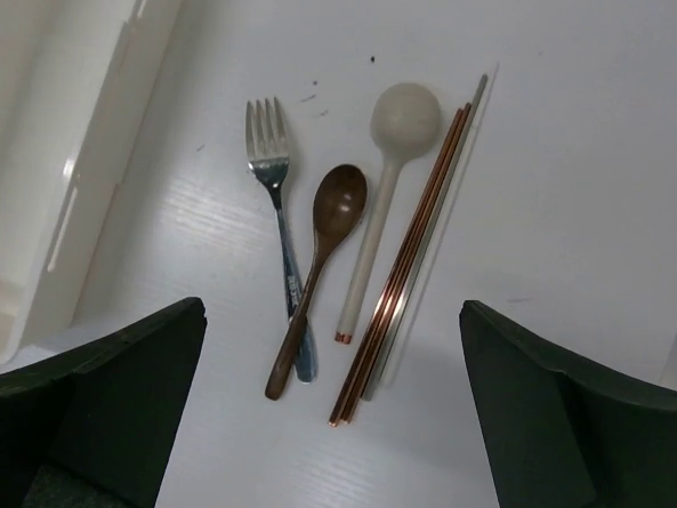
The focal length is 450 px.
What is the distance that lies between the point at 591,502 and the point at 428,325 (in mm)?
232

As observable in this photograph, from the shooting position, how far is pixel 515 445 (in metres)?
0.10

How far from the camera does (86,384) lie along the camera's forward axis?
0.09m

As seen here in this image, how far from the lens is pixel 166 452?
0.12 metres

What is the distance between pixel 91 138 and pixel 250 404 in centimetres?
19.0

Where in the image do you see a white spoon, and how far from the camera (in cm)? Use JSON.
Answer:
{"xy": [389, 174], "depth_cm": 30.2}

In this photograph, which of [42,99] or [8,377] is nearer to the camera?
[8,377]

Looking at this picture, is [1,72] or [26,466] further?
[1,72]

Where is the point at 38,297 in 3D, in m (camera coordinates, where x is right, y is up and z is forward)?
(-0.166, -0.024, 0.249)

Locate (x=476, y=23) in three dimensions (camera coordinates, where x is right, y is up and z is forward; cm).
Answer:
(9.6, 16.0, 30.6)

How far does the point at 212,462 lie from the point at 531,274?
0.817 ft

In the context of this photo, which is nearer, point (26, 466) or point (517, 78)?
point (26, 466)

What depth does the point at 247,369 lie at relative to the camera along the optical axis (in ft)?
0.99

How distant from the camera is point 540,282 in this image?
0.989ft

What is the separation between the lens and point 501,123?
0.998 feet

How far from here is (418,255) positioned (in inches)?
11.86

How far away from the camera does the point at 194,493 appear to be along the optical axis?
299 millimetres

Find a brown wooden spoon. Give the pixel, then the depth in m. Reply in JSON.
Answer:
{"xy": [327, 243], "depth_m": 0.294}

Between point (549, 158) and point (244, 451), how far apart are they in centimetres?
28.7

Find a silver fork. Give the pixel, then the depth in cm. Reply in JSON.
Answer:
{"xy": [275, 186], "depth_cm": 29.1}
